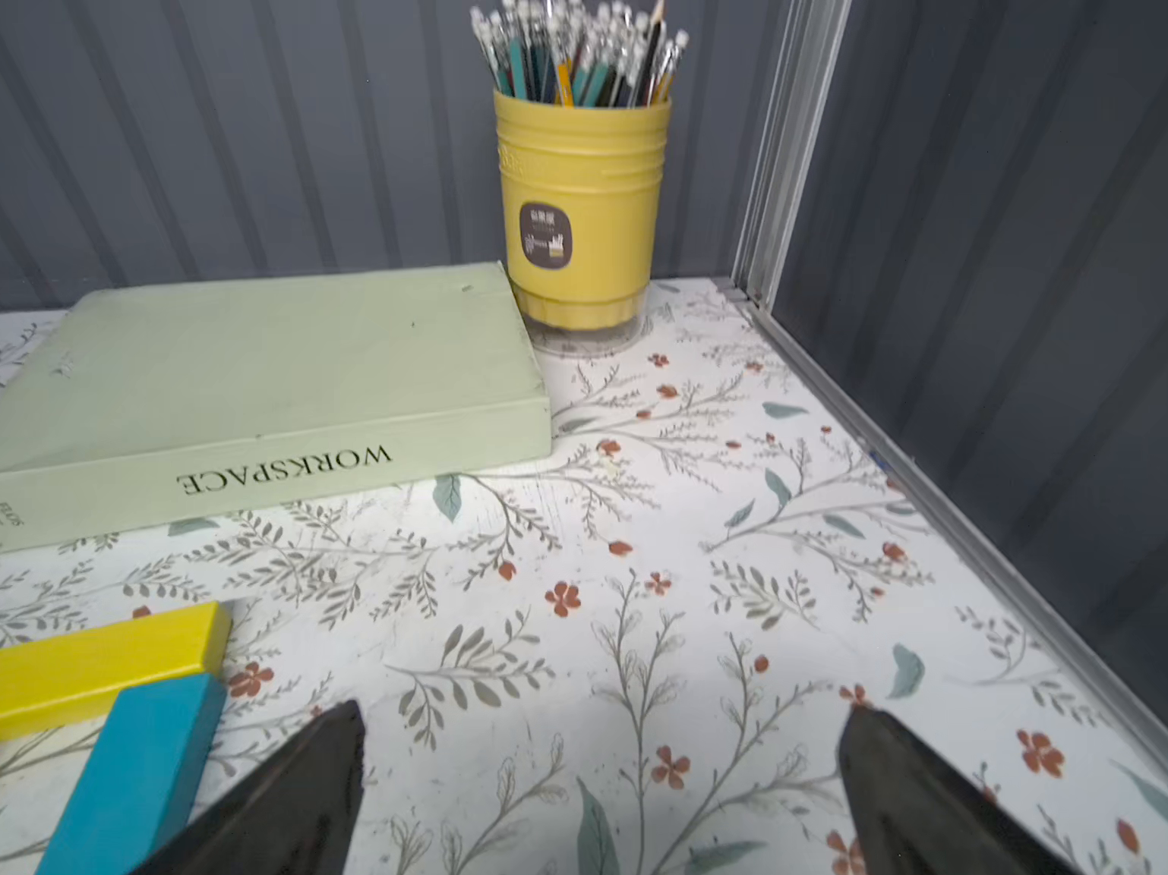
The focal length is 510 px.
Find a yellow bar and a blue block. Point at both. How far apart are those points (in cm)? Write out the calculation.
Yellow bar: pixel (6, 694), depth ≈ 18.0 cm
Blue block: pixel (127, 807), depth ≈ 15.8 cm
Gap across the image ≈ 6.8 cm
Depth gap = 18.0 - 15.8 = 2.2 cm
Total distance = √(gap across the image² + depth gap²) = √(6.8² + 2.2²) = 7.1 cm
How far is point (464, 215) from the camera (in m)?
0.476
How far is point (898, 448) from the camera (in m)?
0.372
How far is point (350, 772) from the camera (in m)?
0.089
